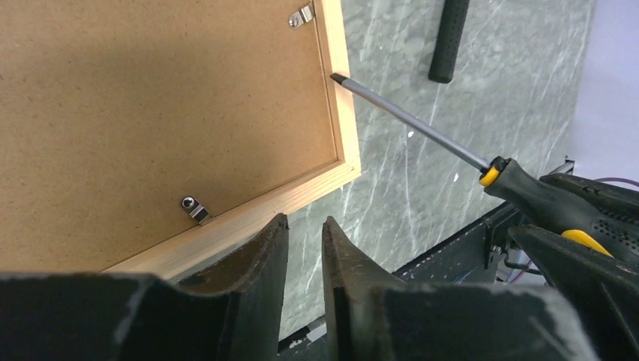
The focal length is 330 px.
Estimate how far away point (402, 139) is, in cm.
28.2
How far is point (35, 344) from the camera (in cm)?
3.0
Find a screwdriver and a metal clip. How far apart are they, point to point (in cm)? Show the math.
Screwdriver: at (555, 208), depth ≈ 14.5 cm
Metal clip: at (194, 208), depth ≈ 16.6 cm
Offset in the image plane ≈ 17.1 cm
Depth offset = 16.6 − 14.5 = 2.1 cm
Distance = √(offset in the image plane² + depth offset²) = √(17.1² + 2.1²) = 17.2 cm
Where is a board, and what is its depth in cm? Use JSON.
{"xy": [172, 99], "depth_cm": 14.9}
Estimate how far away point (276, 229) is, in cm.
11.9
